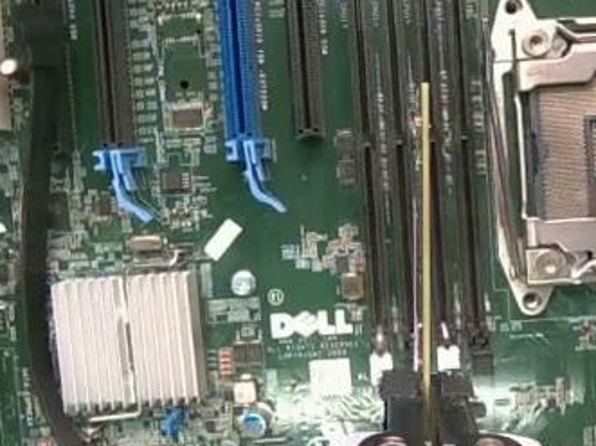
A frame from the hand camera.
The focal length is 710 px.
If a hook dragged the heatsink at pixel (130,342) horizontally until it reached the nearer side edge of the picture, would it move left or right?
a) right
b) left
b
Pushing the heatsink leftward: does that bring it nearer the image centre?
a) yes
b) no
b
